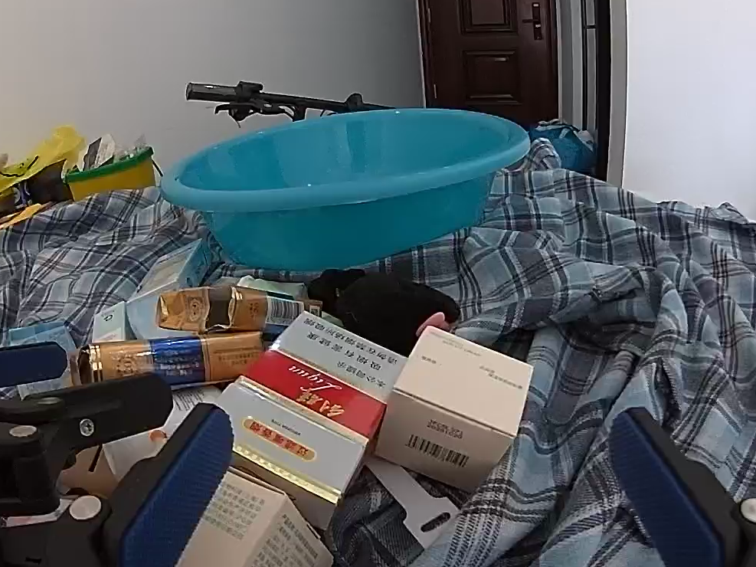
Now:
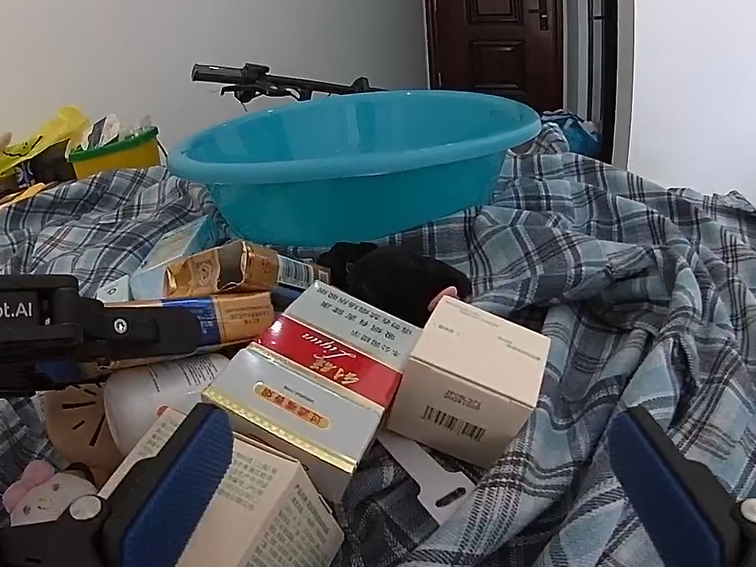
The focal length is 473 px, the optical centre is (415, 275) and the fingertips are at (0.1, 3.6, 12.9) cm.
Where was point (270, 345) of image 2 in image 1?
[258, 379]
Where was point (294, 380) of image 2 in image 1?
[281, 413]
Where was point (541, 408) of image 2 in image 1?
[525, 434]
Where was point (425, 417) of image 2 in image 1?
[410, 445]
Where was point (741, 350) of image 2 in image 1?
[729, 368]
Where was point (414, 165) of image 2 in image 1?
[402, 191]
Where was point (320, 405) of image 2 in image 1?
[307, 437]
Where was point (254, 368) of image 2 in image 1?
[244, 402]
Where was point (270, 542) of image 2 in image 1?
out of view
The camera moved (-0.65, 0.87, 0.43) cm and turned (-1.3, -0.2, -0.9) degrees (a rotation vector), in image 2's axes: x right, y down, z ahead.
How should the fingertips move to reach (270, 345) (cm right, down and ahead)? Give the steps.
Same point in image 1: (258, 379)
Lens distortion: too large to triangulate
Estimated depth ≈ 16.7 cm
Right of the camera ≈ -5.4 cm
Down from the camera ≈ 2.6 cm
Offset = (right, down, depth) − fingertips = (-5.4, 2.6, 16.7) − (0.1, 3.6, 12.9) = (-5.5, -1.0, 3.8) cm
Would closing now pinch that exact spot? no
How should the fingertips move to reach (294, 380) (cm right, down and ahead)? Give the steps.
Same point in image 1: (281, 413)
Lens distortion: too large to triangulate
Estimated depth ≈ 15.7 cm
Right of the camera ≈ -4.2 cm
Down from the camera ≈ 3.6 cm
Offset = (right, down, depth) − fingertips = (-4.2, 3.6, 15.7) − (0.1, 3.6, 12.9) = (-4.3, 0.0, 2.8) cm
Would closing now pinch that exact spot? no
